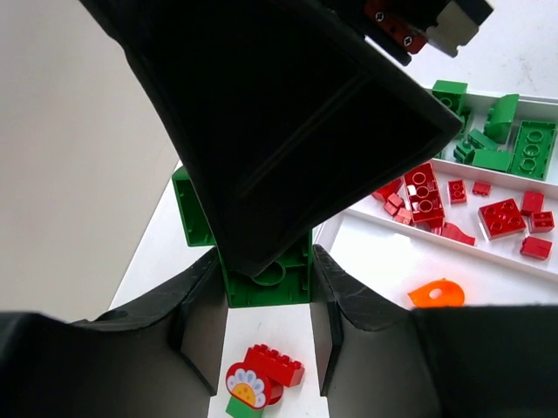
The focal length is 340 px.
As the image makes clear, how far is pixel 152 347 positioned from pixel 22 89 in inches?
17.78

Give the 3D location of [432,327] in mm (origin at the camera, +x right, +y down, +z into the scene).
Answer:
(15, 12, 34)

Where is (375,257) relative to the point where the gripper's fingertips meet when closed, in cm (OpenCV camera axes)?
(11.4, 3.4, 24.5)

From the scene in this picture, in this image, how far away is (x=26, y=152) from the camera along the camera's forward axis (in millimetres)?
403

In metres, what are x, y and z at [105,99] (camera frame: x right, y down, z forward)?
(-0.240, -0.156, 0.462)

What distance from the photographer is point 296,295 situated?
0.135m

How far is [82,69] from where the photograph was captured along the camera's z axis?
427 mm

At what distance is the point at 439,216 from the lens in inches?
13.97

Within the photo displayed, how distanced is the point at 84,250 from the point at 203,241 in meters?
0.444

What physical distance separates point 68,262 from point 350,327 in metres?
0.530

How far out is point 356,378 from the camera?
0.061 meters

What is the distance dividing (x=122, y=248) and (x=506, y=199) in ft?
1.749

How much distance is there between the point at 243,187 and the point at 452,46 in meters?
0.057

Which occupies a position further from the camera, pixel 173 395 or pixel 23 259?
pixel 23 259

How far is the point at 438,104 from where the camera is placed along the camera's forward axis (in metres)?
0.067

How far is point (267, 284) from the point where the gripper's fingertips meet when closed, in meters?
0.023

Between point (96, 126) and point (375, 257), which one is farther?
point (96, 126)

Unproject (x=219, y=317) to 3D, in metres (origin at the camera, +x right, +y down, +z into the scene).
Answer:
(-0.022, 0.037, 0.121)

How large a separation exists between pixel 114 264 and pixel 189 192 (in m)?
0.488

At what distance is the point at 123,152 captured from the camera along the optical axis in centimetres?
50.6

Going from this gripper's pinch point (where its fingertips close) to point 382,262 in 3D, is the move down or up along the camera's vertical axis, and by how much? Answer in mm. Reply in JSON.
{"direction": "down", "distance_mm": 39}

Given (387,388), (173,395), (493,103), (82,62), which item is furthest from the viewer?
(82,62)

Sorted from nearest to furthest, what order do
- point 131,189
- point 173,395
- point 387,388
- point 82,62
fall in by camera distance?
1. point 387,388
2. point 173,395
3. point 82,62
4. point 131,189

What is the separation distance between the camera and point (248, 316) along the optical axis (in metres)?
0.447

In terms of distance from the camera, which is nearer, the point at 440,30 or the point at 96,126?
the point at 440,30

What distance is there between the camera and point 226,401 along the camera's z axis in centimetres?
42.3

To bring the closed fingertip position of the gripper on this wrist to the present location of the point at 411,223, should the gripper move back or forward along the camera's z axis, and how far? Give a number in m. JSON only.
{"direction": "forward", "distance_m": 0.233}
